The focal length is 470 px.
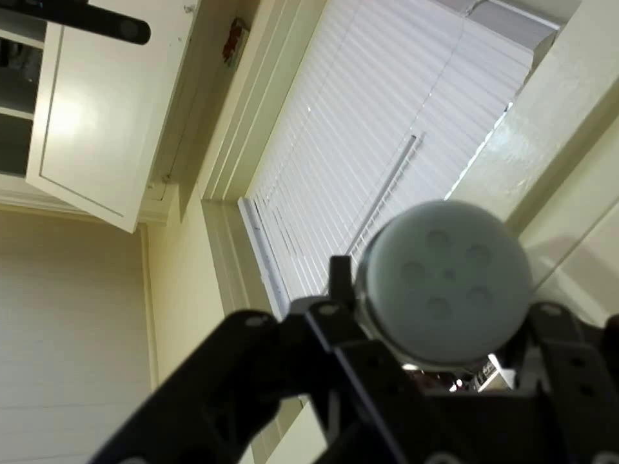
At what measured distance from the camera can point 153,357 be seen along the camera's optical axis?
167.5cm

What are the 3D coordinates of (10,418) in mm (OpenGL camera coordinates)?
(-837, -524, -1355)

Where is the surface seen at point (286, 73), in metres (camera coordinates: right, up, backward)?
(-0.061, 0.422, -1.265)

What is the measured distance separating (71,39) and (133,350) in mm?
1004

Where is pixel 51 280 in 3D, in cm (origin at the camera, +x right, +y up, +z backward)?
(-92.1, -17.5, -172.6)

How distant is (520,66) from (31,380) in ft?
5.070

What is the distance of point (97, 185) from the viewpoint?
1564mm

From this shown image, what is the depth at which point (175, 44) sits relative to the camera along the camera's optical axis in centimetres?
128.9

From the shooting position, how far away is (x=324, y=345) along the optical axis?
0.357ft

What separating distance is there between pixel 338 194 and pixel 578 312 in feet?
1.982

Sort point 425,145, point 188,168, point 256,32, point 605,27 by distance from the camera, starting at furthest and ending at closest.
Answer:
point 188,168 > point 256,32 > point 425,145 > point 605,27

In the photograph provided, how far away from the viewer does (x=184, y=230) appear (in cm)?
160.3

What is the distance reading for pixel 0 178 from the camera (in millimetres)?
1662

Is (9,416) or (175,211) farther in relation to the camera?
(175,211)

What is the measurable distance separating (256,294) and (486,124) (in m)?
0.766

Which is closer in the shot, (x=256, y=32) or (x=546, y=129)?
(x=546, y=129)

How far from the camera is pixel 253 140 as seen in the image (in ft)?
4.482

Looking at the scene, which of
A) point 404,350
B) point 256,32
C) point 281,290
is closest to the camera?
point 404,350

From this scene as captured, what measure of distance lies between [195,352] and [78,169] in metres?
1.628

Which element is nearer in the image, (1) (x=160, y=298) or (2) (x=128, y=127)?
(2) (x=128, y=127)

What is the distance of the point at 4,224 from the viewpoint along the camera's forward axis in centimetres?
180.5

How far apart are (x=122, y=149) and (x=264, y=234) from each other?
0.546 metres

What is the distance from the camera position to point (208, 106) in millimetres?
1583
